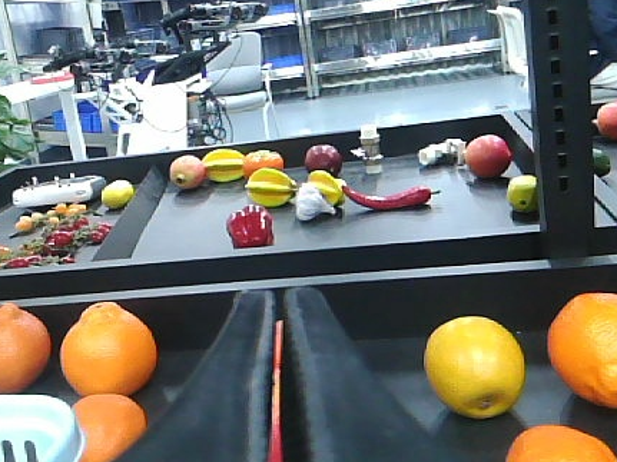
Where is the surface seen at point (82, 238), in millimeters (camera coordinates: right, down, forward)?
(-398, 13, 1255)

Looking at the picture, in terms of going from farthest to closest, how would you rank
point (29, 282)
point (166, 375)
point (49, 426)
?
point (29, 282) > point (166, 375) > point (49, 426)

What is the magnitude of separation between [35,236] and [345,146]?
25.61 inches

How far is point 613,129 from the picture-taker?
137.7cm

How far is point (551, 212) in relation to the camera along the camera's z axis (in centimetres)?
76.8

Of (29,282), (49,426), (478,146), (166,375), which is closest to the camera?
(49,426)

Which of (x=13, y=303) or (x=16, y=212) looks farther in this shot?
(x=16, y=212)

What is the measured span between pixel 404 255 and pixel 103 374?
14.66 inches

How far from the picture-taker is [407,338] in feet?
2.606

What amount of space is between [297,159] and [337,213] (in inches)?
13.88

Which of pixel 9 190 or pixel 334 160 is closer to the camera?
pixel 334 160

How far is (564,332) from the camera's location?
2.066 ft

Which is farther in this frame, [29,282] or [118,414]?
[29,282]

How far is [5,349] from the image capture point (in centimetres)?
75.8

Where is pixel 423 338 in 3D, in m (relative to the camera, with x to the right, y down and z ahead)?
(0.122, 0.115, 0.791)

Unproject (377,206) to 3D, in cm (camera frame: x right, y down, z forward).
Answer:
(11.5, -4.0, 120.5)

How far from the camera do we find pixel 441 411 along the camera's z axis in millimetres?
661

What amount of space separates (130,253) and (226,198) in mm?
302

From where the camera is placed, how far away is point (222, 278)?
0.916 metres

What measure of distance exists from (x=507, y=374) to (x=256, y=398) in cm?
55.9

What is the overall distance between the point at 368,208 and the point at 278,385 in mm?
1110

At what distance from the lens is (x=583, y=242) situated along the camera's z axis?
770mm

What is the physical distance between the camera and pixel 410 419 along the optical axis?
0.272ft
